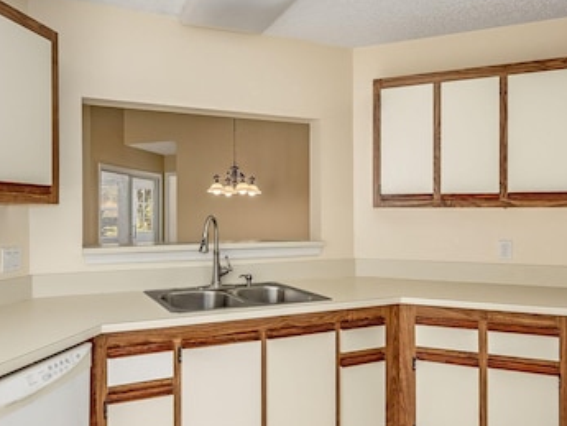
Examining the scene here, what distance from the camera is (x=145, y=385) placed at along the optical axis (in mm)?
1748

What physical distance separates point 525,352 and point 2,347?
2176 millimetres

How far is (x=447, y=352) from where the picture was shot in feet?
7.87

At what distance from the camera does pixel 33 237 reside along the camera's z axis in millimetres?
2108

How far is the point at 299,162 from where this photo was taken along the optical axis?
5122mm

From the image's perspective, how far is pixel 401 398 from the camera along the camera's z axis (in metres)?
2.45

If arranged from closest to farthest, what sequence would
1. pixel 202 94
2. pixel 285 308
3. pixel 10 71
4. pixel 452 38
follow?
pixel 10 71 → pixel 285 308 → pixel 202 94 → pixel 452 38

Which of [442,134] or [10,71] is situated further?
[442,134]

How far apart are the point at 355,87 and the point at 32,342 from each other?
2483mm

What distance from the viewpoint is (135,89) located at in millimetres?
2375

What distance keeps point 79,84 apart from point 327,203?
1.64m

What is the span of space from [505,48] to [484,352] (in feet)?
5.72

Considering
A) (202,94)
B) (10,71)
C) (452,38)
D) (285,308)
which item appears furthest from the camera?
(452,38)

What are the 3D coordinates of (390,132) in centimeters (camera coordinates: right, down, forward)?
(57, -45, 280)

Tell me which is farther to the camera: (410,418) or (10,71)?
(410,418)

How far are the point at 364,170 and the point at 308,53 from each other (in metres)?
0.81

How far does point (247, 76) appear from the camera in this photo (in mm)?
2738

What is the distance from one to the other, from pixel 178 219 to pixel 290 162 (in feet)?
4.46

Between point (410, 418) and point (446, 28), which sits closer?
point (410, 418)

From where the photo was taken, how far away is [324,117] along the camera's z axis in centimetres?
303

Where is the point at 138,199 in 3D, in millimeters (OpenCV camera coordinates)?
(-1523, -138, 4680)

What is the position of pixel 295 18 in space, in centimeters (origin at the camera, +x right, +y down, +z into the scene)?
(4, -105, 261)

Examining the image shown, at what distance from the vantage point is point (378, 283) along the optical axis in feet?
9.25
